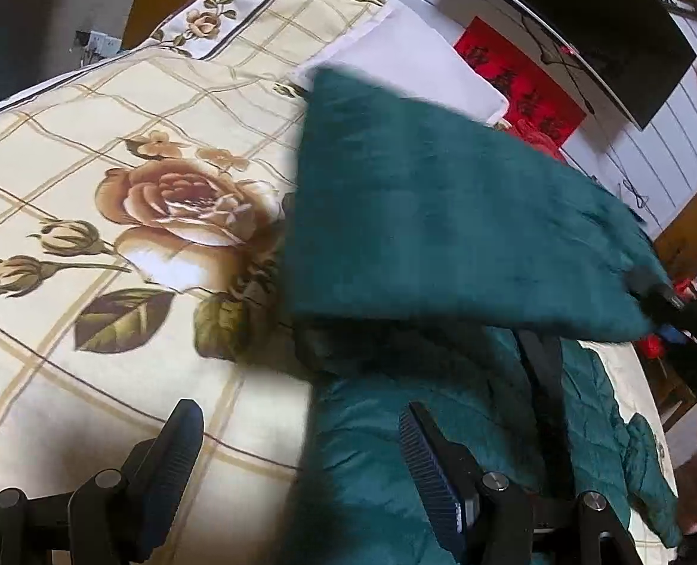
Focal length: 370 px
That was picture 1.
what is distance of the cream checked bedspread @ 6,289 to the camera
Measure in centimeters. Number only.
15.3
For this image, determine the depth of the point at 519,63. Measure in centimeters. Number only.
91.3
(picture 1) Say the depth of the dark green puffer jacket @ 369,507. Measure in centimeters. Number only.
16.2
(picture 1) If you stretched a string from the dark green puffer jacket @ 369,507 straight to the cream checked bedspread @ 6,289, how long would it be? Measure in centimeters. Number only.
25.0
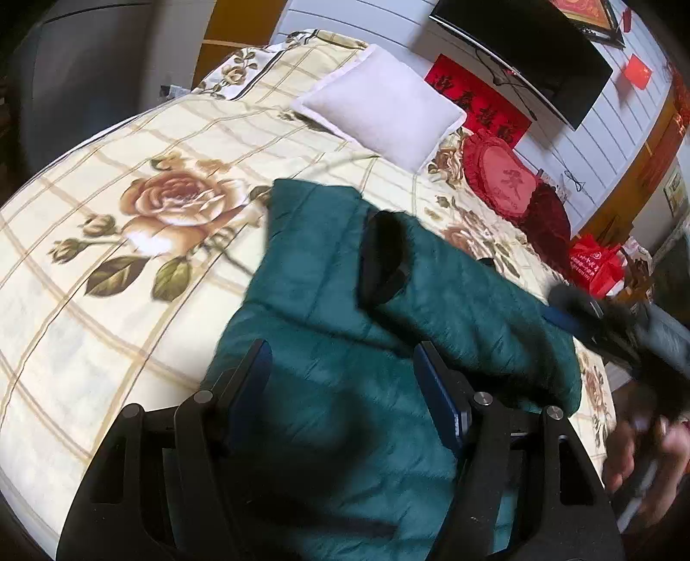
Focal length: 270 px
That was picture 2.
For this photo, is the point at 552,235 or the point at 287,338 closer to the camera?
point at 287,338
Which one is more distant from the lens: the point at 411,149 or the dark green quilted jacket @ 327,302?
point at 411,149
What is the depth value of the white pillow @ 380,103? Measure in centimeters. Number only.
58.0
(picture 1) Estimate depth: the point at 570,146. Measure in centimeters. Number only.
105.7
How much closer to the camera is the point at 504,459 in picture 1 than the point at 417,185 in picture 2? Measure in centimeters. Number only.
34.0
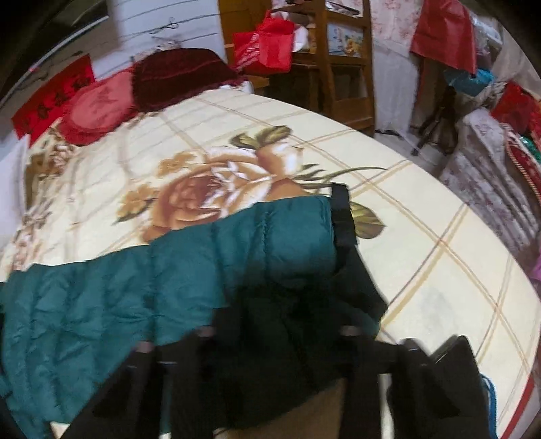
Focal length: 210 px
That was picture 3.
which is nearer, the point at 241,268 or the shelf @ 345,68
point at 241,268
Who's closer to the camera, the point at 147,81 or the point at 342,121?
point at 147,81
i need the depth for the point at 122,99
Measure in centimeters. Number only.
54.5
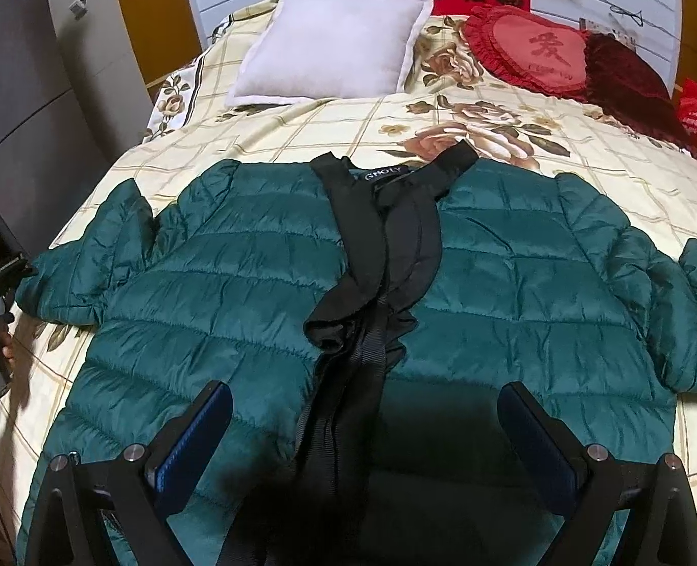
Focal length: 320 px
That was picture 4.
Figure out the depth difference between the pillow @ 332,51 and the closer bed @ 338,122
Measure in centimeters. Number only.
8.6
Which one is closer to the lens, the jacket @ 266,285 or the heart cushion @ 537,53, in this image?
jacket
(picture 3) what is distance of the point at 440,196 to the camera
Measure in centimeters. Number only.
20.3
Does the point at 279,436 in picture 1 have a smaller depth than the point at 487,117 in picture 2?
yes
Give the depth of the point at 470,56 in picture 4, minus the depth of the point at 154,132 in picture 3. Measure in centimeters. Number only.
35.1
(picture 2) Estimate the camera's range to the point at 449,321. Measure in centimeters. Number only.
18.9
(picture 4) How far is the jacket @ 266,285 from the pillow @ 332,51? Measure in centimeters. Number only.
62.0
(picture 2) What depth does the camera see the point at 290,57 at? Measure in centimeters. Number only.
57.8
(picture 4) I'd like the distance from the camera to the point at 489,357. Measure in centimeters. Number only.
16.5
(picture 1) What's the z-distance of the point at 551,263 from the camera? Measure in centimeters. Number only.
16.6
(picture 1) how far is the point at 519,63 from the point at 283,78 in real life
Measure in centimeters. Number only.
77.8
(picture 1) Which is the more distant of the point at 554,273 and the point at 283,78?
point at 283,78
